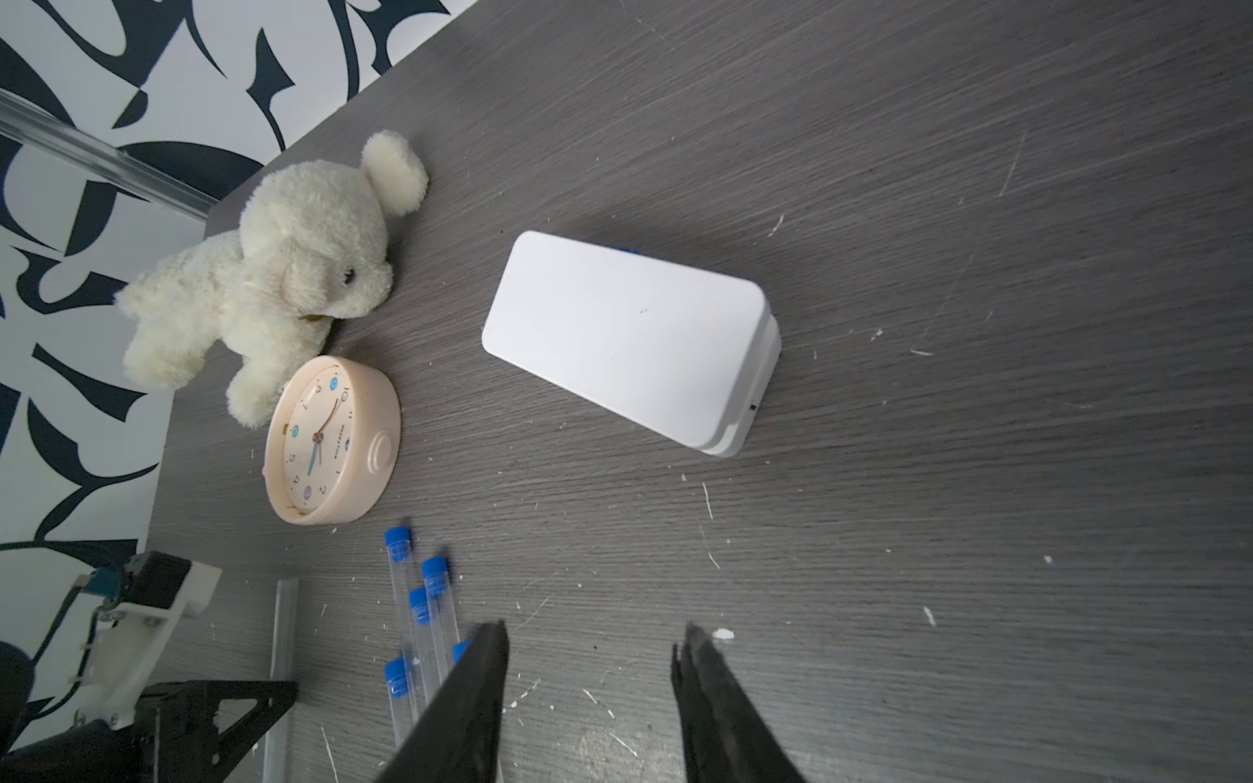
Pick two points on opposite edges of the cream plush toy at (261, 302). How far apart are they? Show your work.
True span ≈ 27.0 cm
Opposite edges: (154, 387), (425, 174)
Span in the image = √((425 - 154)² + (387 - 174)²) = 345 px
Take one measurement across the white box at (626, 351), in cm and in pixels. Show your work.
True span ≈ 6.5 cm
Opposite edges: (605, 407), (661, 261)
Span in the image = √((661 - 605)² + (407 - 261)²) = 156 px
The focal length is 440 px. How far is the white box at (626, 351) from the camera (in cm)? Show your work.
Distance from the camera = focal length × true span / span in the image = 440 × 6.5 / 156 = 18.3 cm
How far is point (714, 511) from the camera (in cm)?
21.7
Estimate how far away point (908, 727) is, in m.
0.17
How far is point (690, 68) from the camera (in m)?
0.27
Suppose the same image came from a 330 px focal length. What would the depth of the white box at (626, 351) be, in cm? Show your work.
Distance from the camera = focal length × true span / span in the image = 330 × 6.5 / 156 = 13.8 cm
